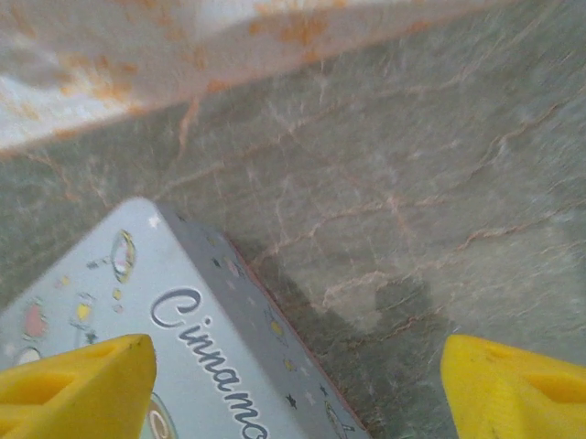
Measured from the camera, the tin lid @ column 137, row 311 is 14.9 centimetres away.
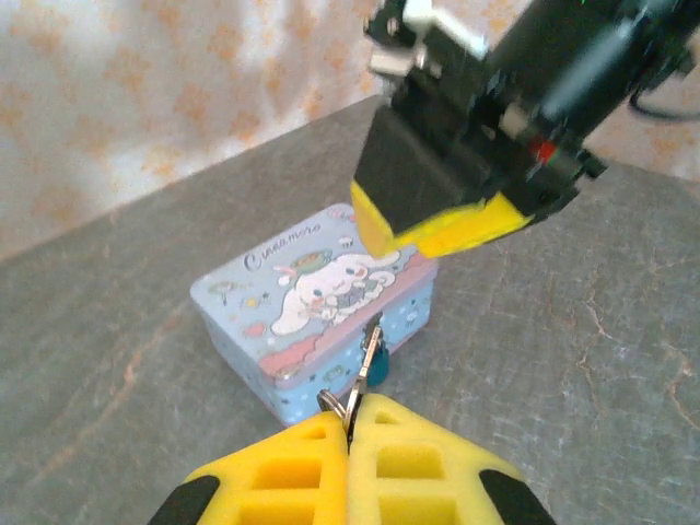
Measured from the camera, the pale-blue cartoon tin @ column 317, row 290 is 33.8 centimetres away.
